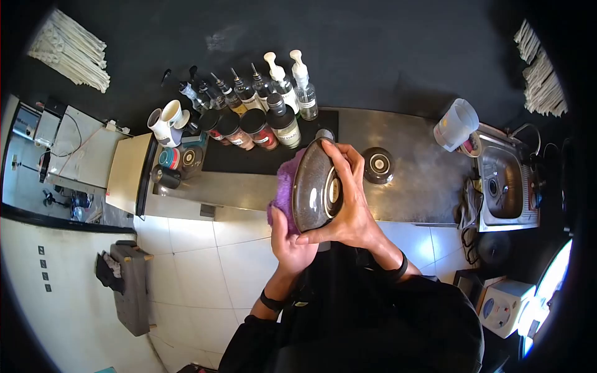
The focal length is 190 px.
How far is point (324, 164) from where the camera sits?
225mm

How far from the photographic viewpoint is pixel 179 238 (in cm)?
170.8

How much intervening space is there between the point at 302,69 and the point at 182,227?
1.844 metres

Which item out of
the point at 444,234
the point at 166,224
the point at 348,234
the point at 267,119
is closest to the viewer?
the point at 348,234

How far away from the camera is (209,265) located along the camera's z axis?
5.101 ft

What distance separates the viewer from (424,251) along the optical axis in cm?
117.8

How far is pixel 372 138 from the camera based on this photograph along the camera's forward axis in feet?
2.299

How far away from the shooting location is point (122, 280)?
132.8 cm

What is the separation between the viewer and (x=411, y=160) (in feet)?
2.135

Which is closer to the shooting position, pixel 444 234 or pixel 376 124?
pixel 376 124

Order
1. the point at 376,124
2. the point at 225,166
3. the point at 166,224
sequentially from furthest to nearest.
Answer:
the point at 166,224 → the point at 225,166 → the point at 376,124

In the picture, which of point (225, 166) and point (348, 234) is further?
point (225, 166)

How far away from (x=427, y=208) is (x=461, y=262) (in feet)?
4.451

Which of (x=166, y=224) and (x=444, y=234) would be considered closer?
(x=444, y=234)

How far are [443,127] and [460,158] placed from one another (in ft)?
0.674

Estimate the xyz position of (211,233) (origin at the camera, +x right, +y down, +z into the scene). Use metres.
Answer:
(-0.710, 0.432, 1.642)

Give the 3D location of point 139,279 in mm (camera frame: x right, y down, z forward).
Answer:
(-1670, 1046, 1475)

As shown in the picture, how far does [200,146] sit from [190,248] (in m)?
1.236

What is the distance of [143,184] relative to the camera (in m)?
0.882

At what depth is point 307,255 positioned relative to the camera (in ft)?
0.878

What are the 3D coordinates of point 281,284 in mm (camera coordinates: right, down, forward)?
(-10, 162, 286)

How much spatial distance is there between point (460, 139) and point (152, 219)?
9.036 ft

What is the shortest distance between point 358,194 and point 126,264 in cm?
231.1
